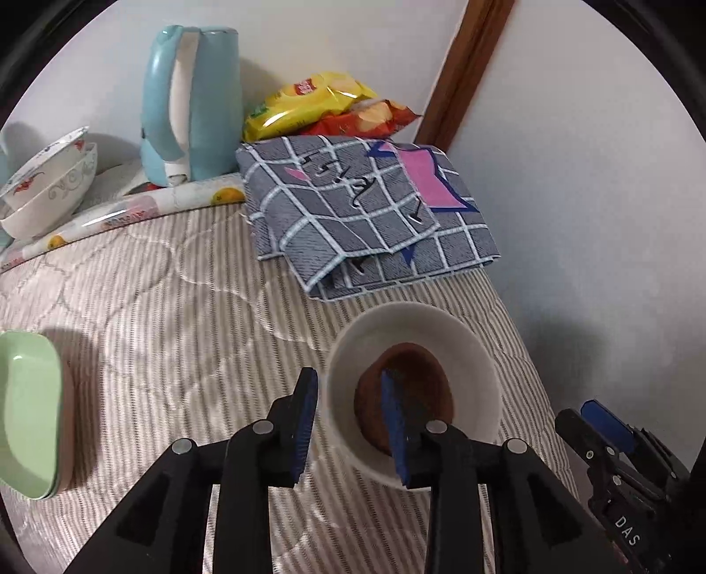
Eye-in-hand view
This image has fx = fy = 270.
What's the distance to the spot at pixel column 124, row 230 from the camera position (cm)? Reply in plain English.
About 22.5 cm from the camera.
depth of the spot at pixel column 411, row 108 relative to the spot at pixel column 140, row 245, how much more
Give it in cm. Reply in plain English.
I'd say 19.9 cm.
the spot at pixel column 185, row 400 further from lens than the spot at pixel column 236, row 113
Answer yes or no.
No.
